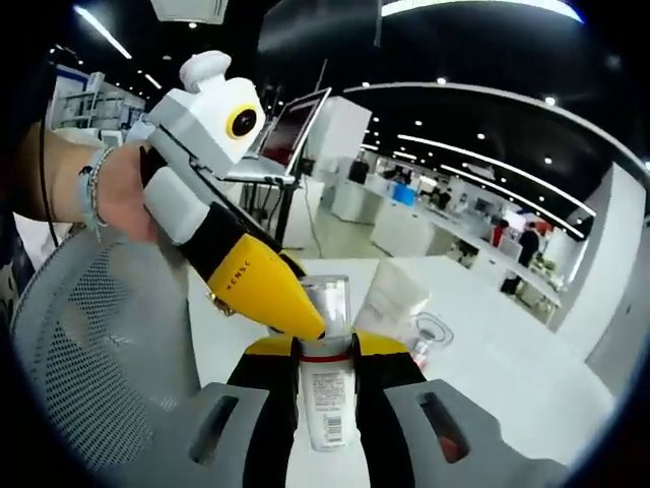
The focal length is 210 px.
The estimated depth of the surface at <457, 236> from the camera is 2208 mm.
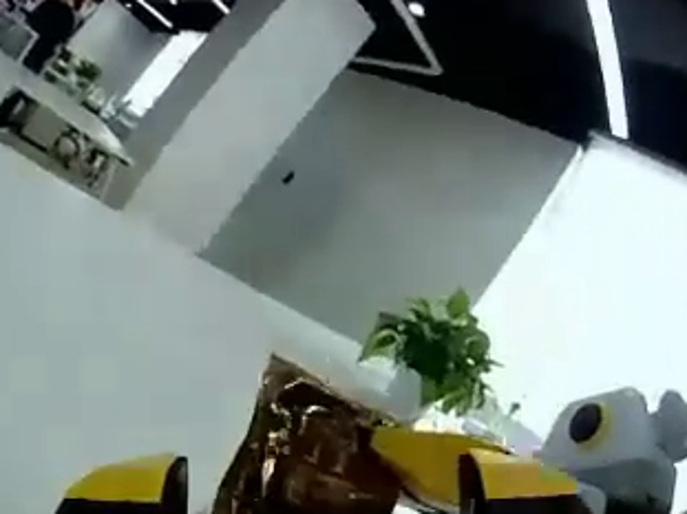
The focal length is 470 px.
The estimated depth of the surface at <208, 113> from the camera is 2617 mm.
